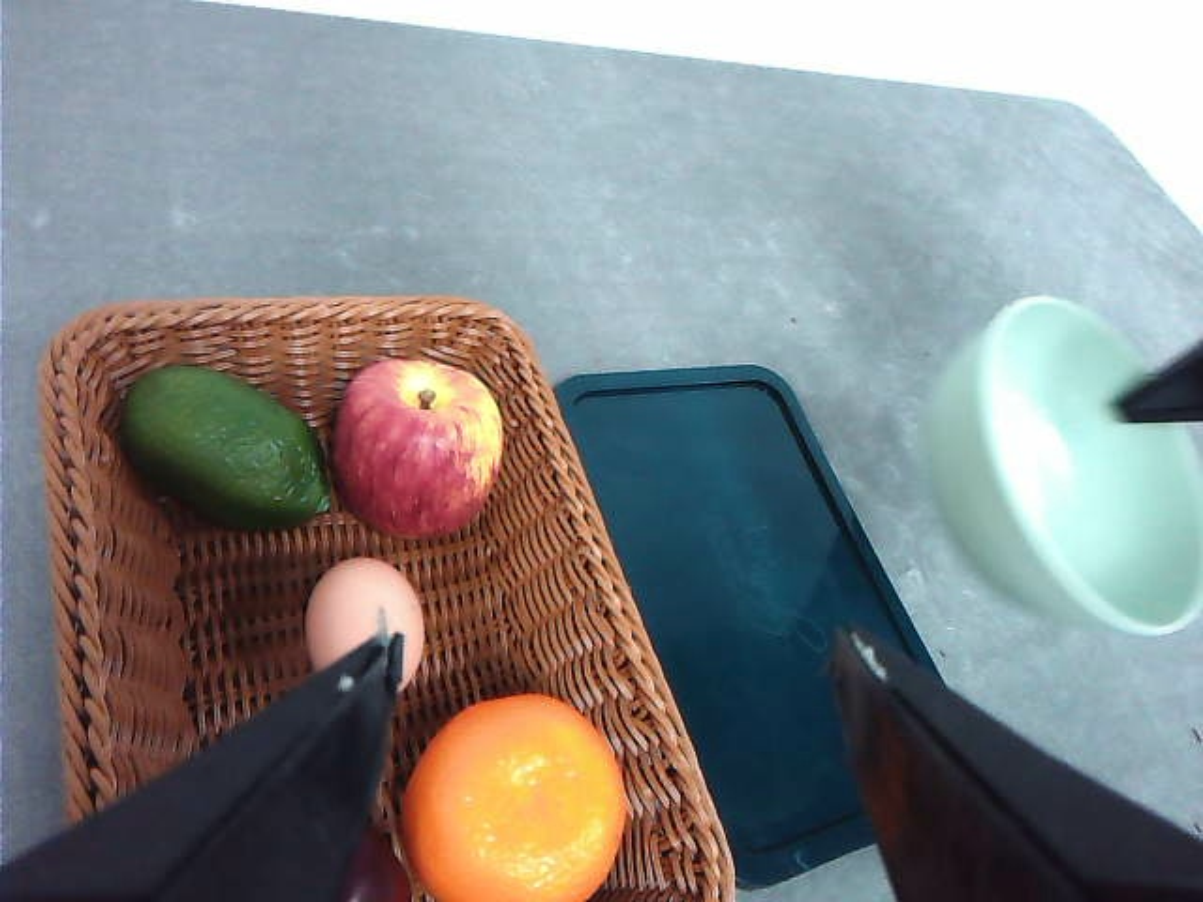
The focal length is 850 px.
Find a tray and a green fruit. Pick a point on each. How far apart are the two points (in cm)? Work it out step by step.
Tray: pixel (745, 553), depth ≈ 46.1 cm
Green fruit: pixel (215, 442), depth ≈ 32.7 cm
Offset across the image ≈ 22.9 cm
Depth offset = 46.1 − 32.7 = 13.4 cm
Straight-line distance = √(offset across the image² + depth offset²) = √(22.9² + 13.4²) = 26.5 cm
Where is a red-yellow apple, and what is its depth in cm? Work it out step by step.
Pixel: (420, 421)
Edges: (412, 536), (422, 362)
Size in pixels = √((422 − 412)² + (536 − 362)²) = 174 px
Physical size ≈ 7.4 cm
Distance = focal length × physical size ÷ size in pixels = 850 × 7.4 ÷ 174 = 36.1 cm
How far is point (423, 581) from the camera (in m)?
0.380
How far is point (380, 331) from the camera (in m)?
0.394
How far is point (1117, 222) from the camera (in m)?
0.864
